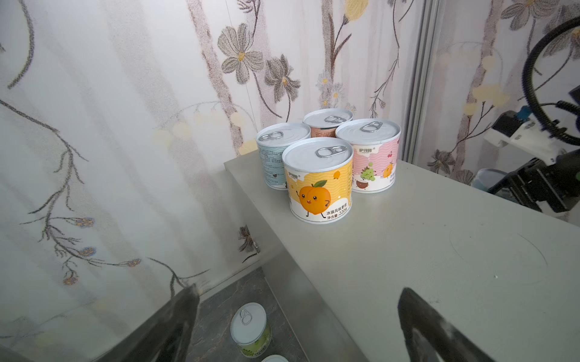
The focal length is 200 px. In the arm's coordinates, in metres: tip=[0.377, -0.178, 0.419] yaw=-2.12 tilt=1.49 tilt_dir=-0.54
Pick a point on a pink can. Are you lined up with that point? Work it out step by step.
Pink can: at (373, 134)
Spot straight below the gripper: (308, 356)
Gap right in the image ≈ 0.093 m
Gap up in the image ≈ 0.168 m
Image right, in the arm's axes = (cos(yaw), sin(yaw)) = (cos(-2.12), sin(-2.12)) = (-0.522, -0.853)
Image up, in the arm's axes = (-sin(yaw), cos(yaw)) = (0.853, -0.522)
Move = gap right × image right + gap up × image up = 0.093 × (-0.522, -0.853) + 0.168 × (0.853, -0.522) = (0.095, -0.167) m
Goal = tip + move = (0.377, -0.178) + (0.095, -0.167) = (0.472, -0.345) m
Distance to move = √(0.095² + (-0.167)²) = 0.192 m
Lined up (within 0.02 m)? 0.192 ≥ 0.02, so no
